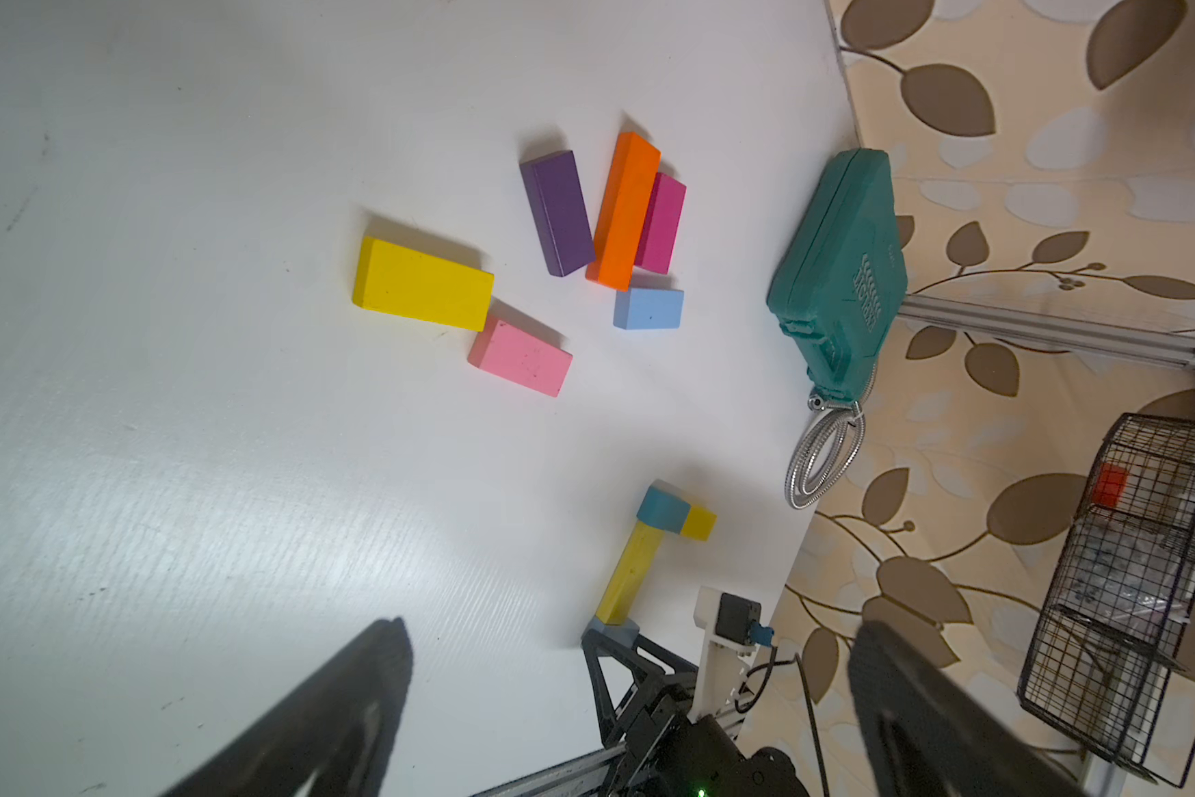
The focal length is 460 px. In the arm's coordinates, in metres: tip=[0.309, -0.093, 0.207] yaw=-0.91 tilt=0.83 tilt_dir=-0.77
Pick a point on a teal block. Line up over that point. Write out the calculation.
Teal block: at (661, 507)
Where the gripper would land: (335, 394)
Offset right in the picture ≈ 0.222 m
Offset up in the picture ≈ -0.165 m
Picture right, in the arm's axes = (cos(yaw), sin(yaw)) = (cos(-0.91), sin(-0.91)) = (0.614, -0.790)
Picture up, in the arm's axes = (-sin(yaw), cos(yaw)) = (0.790, 0.614)
Move = offset right × picture right + offset up × picture up = 0.222 × (0.614, -0.790) + (-0.165) × (0.790, 0.614) = (0.006, -0.277) m
Target = tip + move = (0.309, -0.093) + (0.006, -0.277) = (0.315, -0.370) m
Length of the move = √(0.006² + (-0.277)²) = 0.277 m
Lined up before the move (within 0.02 m)? 0.277 ≥ 0.02, so no
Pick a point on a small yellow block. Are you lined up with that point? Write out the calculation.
Small yellow block: at (698, 525)
Where the gripper would land: (335, 394)
Offset right in the picture ≈ 0.280 m
Offset up in the picture ≈ -0.214 m
Picture right, in the arm's axes = (cos(yaw), sin(yaw)) = (cos(-0.91), sin(-0.91)) = (0.614, -0.790)
Picture up, in the arm's axes = (-sin(yaw), cos(yaw)) = (0.790, 0.614)
Move = offset right × picture right + offset up × picture up = 0.280 × (0.614, -0.790) + (-0.214) × (0.790, 0.614) = (0.003, -0.353) m
Target = tip + move = (0.309, -0.093) + (0.003, -0.353) = (0.312, -0.446) m
Length of the move = √(0.003² + (-0.353)²) = 0.353 m
Lined up (within 0.02 m)? 0.353 ≥ 0.02, so no
